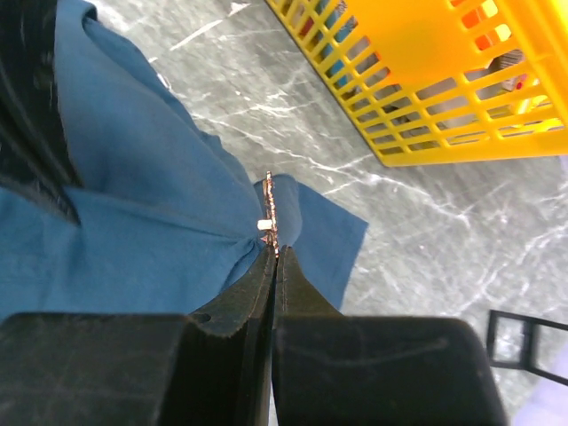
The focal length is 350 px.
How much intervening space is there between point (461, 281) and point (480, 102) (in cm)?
27.2

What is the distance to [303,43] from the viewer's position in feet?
1.16

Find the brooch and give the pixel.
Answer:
(271, 217)

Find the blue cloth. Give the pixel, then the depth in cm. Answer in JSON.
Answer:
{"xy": [152, 231], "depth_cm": 15.9}

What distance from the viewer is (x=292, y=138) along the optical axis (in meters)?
0.37

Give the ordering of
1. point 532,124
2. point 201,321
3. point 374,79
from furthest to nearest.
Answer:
point 374,79 > point 532,124 > point 201,321

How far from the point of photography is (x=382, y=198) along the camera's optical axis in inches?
15.84

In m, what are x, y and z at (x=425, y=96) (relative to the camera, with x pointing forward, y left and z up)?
(0.274, -0.107, 0.091)

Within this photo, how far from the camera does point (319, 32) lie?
1.077 feet

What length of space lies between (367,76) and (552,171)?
1.224ft

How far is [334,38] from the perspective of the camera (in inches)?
12.28

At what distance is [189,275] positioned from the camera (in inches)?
6.53

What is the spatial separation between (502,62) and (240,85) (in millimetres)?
232

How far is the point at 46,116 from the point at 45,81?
1.3 cm

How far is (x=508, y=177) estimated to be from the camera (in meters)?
0.47

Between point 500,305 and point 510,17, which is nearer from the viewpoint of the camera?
point 510,17

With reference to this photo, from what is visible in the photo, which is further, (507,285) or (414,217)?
(507,285)

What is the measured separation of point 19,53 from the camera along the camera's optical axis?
92mm

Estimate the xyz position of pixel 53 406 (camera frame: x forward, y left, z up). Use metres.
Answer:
(0.029, 0.020, -0.016)
